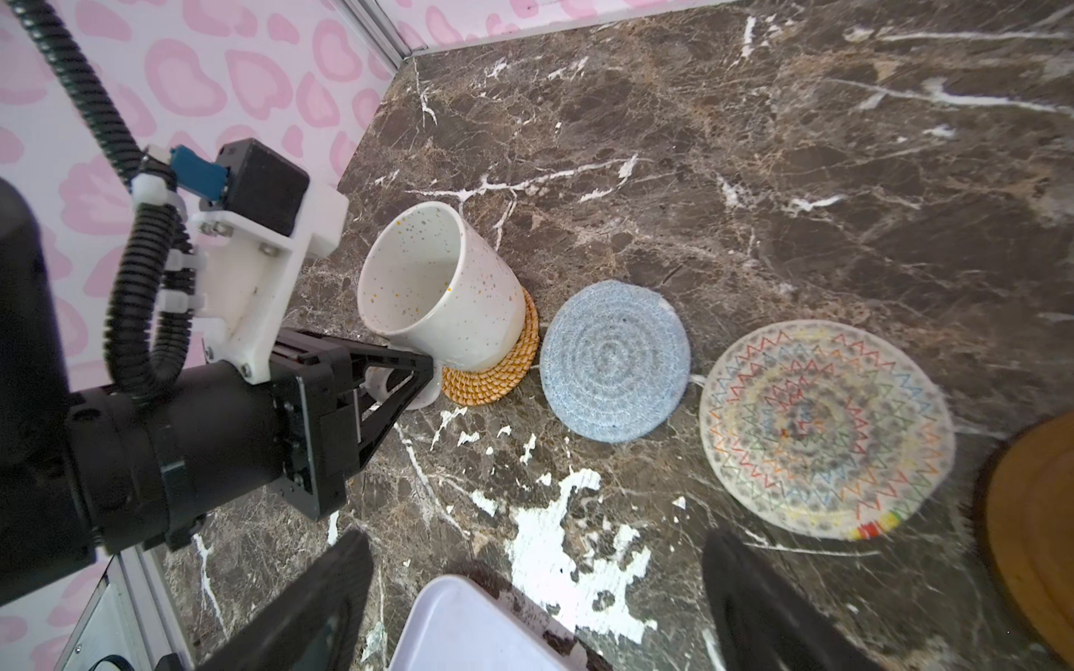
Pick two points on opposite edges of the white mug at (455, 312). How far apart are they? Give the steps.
Actual size ≈ 11.9 cm
Endpoints: (379, 236), (502, 359)
Size in pixels = sqrt((502 - 379)^2 + (359 - 236)^2) = 174 px
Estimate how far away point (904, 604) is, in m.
0.167
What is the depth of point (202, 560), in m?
0.413
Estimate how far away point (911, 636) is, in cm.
16.3
